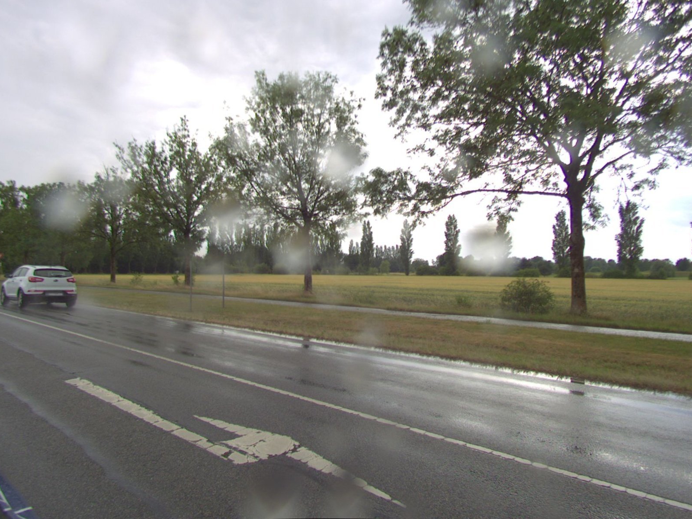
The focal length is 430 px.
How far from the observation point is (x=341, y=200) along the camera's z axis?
21.7m

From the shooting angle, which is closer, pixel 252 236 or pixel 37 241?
pixel 252 236

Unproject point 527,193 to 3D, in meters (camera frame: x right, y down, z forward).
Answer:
(6.64, -2.34, 16.07)

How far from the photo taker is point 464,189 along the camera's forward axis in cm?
1691

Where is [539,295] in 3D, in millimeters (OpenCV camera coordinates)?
(7418, 1353, 16868)

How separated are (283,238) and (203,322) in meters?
14.5

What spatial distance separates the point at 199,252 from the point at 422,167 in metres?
24.3

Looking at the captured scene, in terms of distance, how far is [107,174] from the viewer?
41.1 metres

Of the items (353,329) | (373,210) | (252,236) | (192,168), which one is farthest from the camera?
(192,168)

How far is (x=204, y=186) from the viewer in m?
35.8

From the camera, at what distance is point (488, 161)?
13.0 meters

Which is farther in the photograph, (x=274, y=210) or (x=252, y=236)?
(x=252, y=236)

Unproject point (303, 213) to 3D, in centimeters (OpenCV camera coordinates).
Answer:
(-229, -241, 2329)

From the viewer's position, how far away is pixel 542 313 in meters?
16.4

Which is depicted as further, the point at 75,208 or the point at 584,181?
the point at 75,208

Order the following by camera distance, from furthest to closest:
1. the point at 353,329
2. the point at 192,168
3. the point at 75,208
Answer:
the point at 75,208
the point at 192,168
the point at 353,329

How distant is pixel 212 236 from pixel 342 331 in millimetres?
23230

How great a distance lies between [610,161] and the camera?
1664cm

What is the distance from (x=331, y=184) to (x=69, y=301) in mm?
12486

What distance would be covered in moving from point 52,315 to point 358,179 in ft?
50.0

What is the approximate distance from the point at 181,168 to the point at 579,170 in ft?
87.4

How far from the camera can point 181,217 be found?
1263 inches

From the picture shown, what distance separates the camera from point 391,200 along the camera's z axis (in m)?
17.0
